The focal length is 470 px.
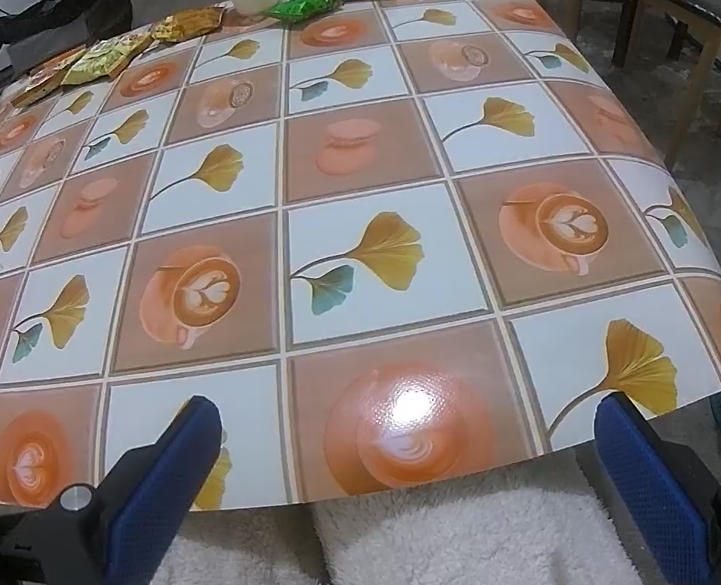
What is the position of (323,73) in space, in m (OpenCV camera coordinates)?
(-0.034, -0.180, 0.359)

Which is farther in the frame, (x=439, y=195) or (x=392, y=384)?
(x=439, y=195)

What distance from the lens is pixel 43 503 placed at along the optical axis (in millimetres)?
179

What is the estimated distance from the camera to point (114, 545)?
2.43 inches

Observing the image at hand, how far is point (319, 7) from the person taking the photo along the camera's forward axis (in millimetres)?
426

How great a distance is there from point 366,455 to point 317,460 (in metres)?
0.020

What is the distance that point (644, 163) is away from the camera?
26.2 cm

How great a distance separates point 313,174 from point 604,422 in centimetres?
23.0

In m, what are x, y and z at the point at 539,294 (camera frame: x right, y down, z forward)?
(0.084, 0.001, 0.210)

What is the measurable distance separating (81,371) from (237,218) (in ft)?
0.420

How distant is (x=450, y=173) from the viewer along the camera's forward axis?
0.874ft

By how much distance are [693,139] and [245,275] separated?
1.188 metres

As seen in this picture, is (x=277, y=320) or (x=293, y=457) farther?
(x=277, y=320)

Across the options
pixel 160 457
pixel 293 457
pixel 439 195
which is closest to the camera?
pixel 160 457

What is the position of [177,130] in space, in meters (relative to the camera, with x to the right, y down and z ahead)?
(-0.150, -0.127, 0.341)

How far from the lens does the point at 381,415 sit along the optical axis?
18.9cm

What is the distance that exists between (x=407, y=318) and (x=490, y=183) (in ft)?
0.332

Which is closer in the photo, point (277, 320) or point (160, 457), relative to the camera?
point (160, 457)

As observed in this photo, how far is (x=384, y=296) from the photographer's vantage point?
223 millimetres

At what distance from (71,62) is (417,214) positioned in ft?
1.693

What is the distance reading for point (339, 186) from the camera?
0.273 metres

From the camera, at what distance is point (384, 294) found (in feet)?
0.735

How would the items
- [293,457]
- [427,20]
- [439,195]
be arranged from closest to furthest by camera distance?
[293,457] < [439,195] < [427,20]
